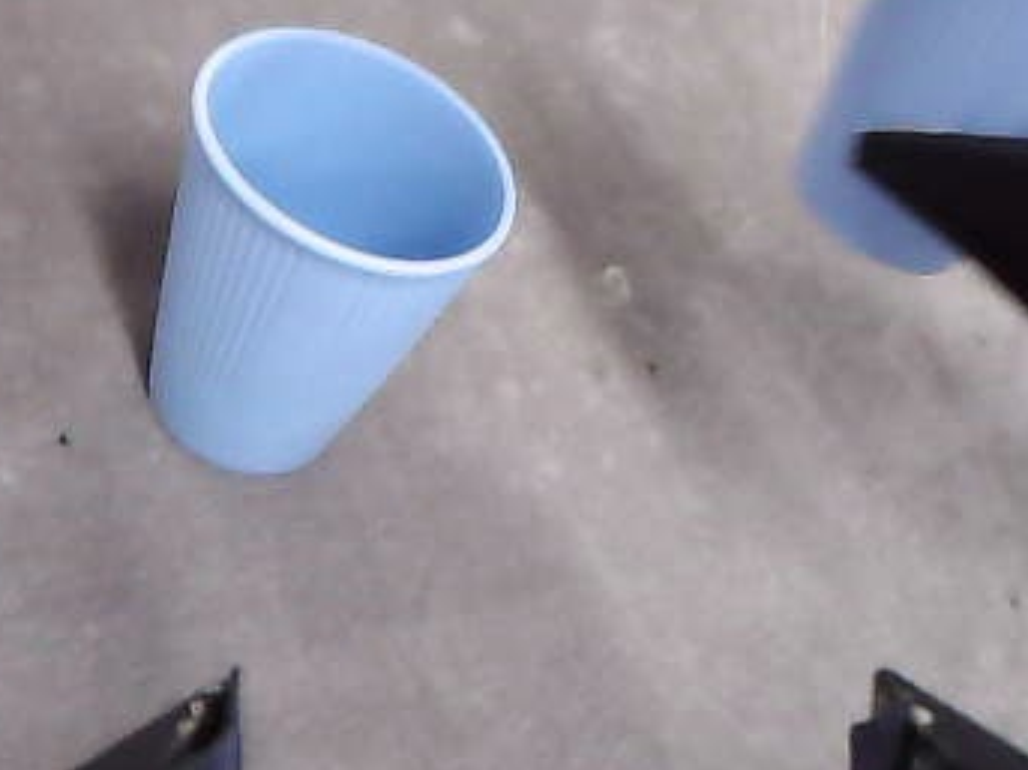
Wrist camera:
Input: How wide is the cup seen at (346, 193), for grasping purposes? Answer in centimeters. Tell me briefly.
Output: To grasp the cup seen at (346, 193), the gripper must open about 7.6 cm.
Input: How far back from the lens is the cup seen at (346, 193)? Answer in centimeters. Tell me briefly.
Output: Along the camera's viewing axis, the cup seen at (346, 193) is 39.1 cm out.
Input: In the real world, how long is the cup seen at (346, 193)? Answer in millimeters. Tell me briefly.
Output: Lengthwise, the cup seen at (346, 193) comes in at around 118 mm.
